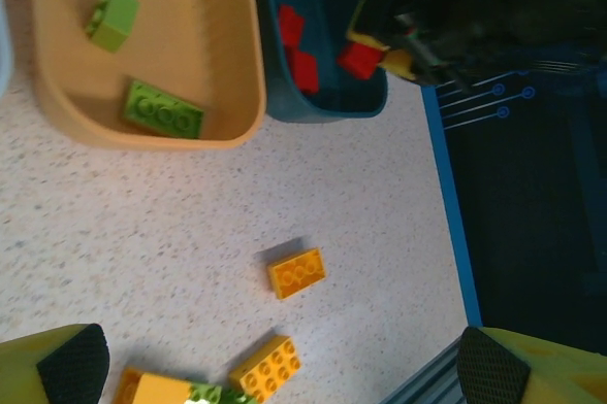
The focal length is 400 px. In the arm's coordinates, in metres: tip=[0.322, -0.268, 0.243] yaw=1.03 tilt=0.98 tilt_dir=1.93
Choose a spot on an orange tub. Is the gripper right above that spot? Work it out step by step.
Orange tub: pixel (225, 66)
Spot straight below the gripper: (43, 311)
Gap right in the image ≈ 0.110 m
Gap up in the image ≈ 0.208 m
Image right, in the arm's axes = (cos(yaw), sin(yaw)) = (cos(1.03), sin(1.03)) = (0.515, 0.857)
Image up, in the arm's axes = (-sin(yaw), cos(yaw)) = (-0.857, 0.515)
Move = gap right · image right + gap up · image up = 0.110 · (0.515, 0.857) + 0.208 · (-0.857, 0.515) = (-0.122, 0.201) m
Goal = tip + move = (0.322, -0.268) + (-0.122, 0.201) = (0.200, -0.067) m
Distance to move = √((-0.122)² + 0.201²) = 0.235 m
Lined up (within 0.02 m)? 0.235 ≥ 0.02, so no
